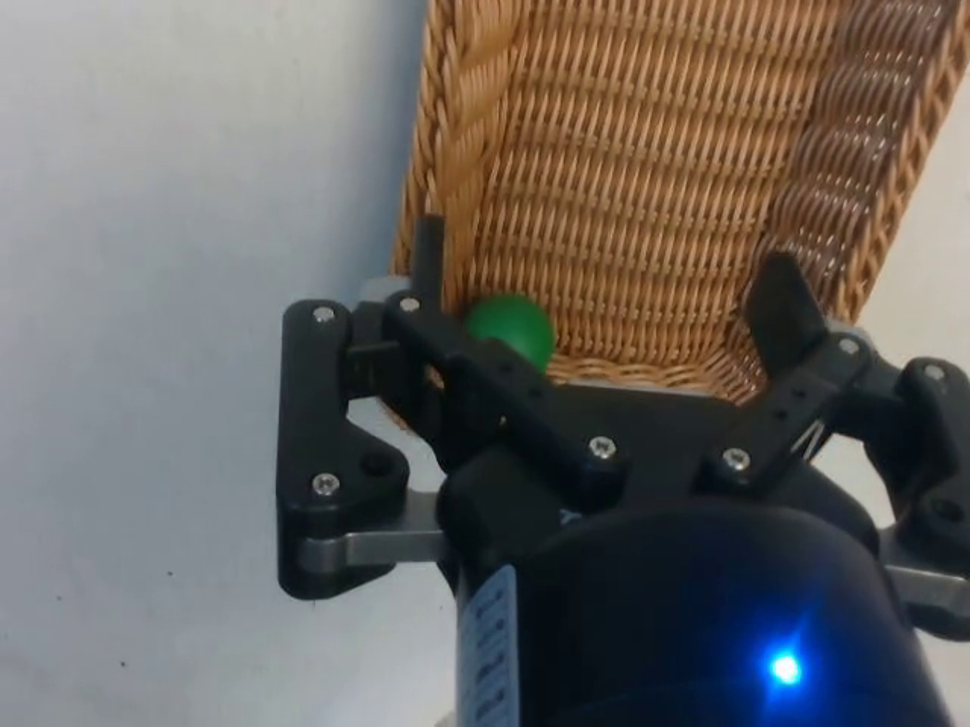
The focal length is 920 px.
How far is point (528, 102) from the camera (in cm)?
38.0
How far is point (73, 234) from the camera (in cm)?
42.5
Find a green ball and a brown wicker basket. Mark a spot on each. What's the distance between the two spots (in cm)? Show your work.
Green ball: at (510, 318), depth ≈ 40.2 cm
Brown wicker basket: at (614, 158), depth ≈ 39.3 cm
Difference in the image plane ≈ 8.1 cm
Depth difference = 40.2 − 39.3 = 0.9 cm
Total distance = √(difference in the image plane² + depth difference²) = √(8.1² + 0.9²) = 8.1 cm
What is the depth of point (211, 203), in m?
0.418
